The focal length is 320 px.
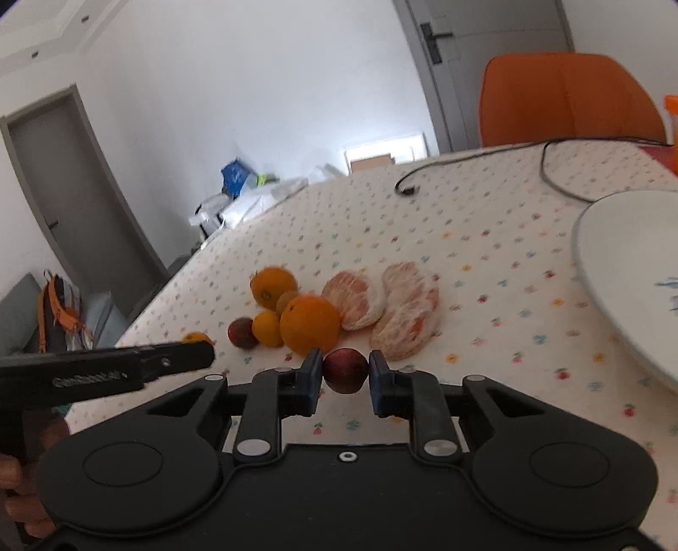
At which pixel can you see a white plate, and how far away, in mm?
(615, 271), 151 mm

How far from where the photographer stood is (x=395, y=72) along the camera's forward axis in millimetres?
1402

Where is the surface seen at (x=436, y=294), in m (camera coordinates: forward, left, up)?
(0.197, -0.062, -0.012)

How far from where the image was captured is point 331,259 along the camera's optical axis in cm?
32.0

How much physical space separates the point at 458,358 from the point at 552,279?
0.095 meters

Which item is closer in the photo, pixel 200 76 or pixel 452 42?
pixel 452 42

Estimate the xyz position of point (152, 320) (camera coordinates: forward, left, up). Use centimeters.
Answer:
(35.6, 23.9, -5.7)

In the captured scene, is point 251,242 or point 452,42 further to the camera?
point 452,42

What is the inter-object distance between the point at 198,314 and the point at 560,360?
1.087 ft

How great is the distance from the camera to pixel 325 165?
181.9 cm

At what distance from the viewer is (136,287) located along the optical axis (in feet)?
7.705

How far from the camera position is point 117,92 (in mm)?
1798

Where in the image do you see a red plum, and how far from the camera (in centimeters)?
(346,370), 12.3 centimeters

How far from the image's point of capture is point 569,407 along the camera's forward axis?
0.117 meters

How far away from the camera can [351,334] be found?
220mm

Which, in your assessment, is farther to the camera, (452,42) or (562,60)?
(452,42)

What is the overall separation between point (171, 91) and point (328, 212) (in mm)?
2136

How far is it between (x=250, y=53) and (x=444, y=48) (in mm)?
1099

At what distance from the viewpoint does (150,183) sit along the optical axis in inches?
89.29
